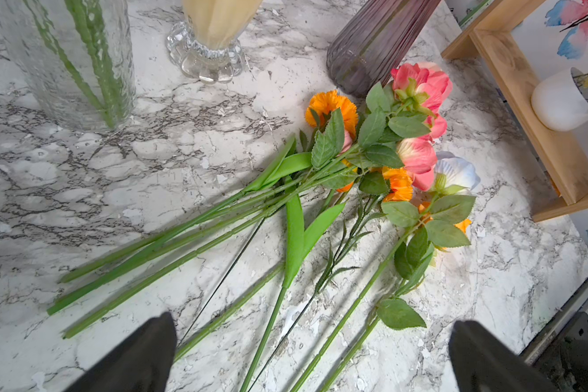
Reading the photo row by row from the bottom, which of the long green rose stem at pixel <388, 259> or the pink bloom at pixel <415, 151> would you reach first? the long green rose stem
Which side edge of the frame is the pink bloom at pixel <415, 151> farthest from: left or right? left
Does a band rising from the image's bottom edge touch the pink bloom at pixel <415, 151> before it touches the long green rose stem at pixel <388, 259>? no
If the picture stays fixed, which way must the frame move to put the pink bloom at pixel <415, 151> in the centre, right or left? right
